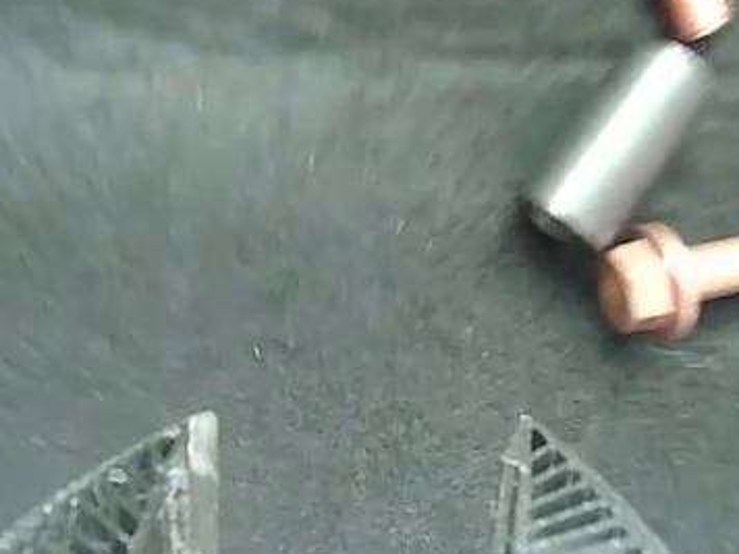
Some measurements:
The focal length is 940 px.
### what depth is the sleeve located at (621,146) at
I need it in inches. No need to be exact.
6

### Tell me the distance from the viewpoint to pixel (592,19). I need it in inches. No need to be exact.
6

### Is pixel (183,9) less than 3 inches from the camera?
no

### I'm checking: pixel (40,499) further than 15 inches from the camera?
no

### What is the depth value of pixel (308,430) (inches)? No need to be exact.
7

